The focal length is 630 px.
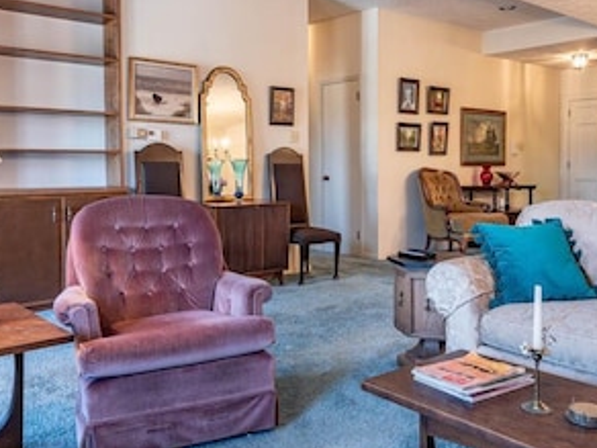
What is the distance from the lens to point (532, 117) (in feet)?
28.5

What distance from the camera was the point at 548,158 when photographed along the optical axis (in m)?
8.98

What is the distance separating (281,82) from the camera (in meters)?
6.01

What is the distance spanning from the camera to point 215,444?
2409 millimetres

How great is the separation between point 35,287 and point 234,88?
2.40 m

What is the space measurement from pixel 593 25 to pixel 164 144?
4.61m

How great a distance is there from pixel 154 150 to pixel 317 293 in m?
1.76

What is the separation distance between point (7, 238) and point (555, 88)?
770 cm

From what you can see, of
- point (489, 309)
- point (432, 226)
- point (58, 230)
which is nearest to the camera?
point (489, 309)

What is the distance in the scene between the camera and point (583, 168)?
28.9ft

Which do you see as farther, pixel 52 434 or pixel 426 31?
pixel 426 31

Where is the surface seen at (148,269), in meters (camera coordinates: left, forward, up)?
(0.65, 2.76, -0.19)

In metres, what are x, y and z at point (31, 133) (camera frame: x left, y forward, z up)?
(2.01, 4.76, 0.69)

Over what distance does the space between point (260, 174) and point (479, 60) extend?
369cm

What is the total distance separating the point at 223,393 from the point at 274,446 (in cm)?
27

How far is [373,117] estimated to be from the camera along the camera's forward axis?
22.2ft

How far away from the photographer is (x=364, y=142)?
6.94 meters

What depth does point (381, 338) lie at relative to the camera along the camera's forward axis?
3.81 m

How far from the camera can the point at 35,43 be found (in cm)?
473

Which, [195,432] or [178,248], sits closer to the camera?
[195,432]

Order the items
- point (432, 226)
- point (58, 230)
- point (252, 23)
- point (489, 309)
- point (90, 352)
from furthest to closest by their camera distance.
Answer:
point (432, 226), point (252, 23), point (58, 230), point (489, 309), point (90, 352)

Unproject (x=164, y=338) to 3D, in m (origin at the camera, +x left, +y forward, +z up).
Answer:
(0.47, 2.26, -0.40)

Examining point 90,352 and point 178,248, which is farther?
point 178,248
